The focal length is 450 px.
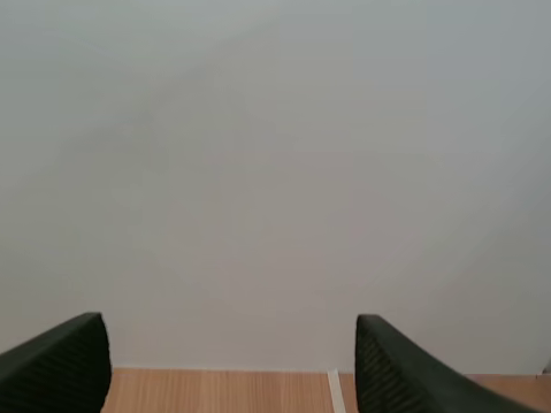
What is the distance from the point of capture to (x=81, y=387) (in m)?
0.101

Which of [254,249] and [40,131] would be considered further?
[254,249]

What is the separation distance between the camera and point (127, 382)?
45.4cm

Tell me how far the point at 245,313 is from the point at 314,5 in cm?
28.6

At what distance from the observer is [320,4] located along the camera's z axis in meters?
0.304

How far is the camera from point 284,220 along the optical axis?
0.390m

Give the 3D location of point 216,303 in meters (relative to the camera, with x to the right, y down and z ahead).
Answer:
(-0.057, 0.094, 0.433)

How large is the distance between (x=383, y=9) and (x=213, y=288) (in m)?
0.278

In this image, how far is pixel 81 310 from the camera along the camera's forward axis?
1.408 feet

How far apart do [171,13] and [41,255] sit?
24.1 centimetres

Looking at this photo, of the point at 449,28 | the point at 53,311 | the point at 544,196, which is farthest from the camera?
the point at 53,311

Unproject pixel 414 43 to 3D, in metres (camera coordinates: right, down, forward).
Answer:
(0.101, -0.118, 0.321)

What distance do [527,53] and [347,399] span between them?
362 millimetres

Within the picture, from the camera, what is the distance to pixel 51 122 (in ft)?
1.097

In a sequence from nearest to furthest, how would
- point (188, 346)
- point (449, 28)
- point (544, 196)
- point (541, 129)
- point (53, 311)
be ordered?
1. point (449, 28)
2. point (541, 129)
3. point (544, 196)
4. point (53, 311)
5. point (188, 346)

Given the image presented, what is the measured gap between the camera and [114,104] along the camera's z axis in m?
0.330

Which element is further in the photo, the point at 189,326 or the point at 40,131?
the point at 189,326

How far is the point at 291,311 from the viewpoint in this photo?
44.4cm

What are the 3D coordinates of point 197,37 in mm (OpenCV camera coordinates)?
(-54, -117, 310)

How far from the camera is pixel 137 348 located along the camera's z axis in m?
0.457

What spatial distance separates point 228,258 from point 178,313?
3.29 inches

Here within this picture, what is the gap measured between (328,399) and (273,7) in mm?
376

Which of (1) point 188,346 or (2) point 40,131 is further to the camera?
(1) point 188,346
